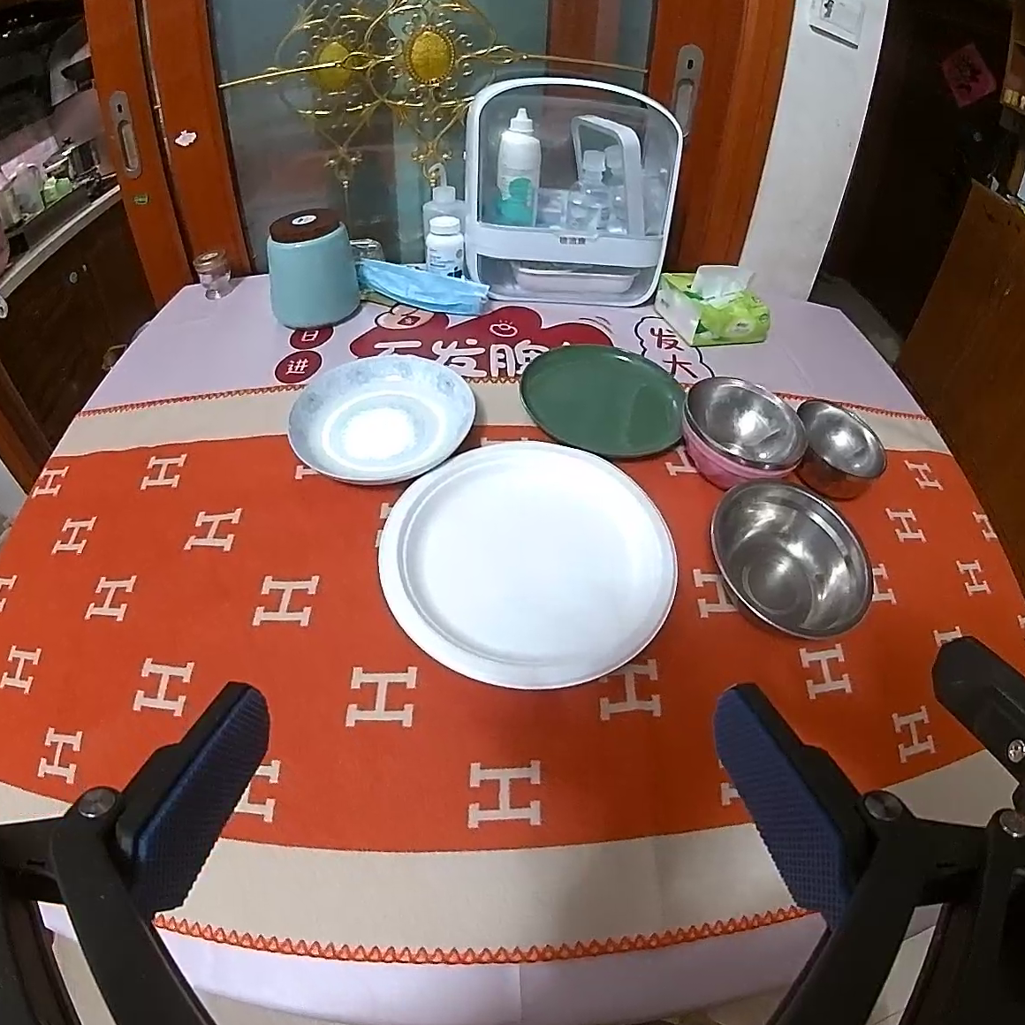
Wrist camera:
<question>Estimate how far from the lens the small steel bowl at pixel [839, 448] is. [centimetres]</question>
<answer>47.5 centimetres</answer>
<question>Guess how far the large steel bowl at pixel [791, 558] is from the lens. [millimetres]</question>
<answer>425 millimetres</answer>
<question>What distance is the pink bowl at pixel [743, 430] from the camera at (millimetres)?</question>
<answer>475 millimetres</answer>
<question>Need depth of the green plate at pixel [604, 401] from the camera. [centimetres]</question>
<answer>54.4 centimetres</answer>
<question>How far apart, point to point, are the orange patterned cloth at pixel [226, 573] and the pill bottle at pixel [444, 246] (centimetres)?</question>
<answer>48.6 centimetres</answer>
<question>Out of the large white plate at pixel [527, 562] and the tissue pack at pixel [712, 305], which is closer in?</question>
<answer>the large white plate</answer>
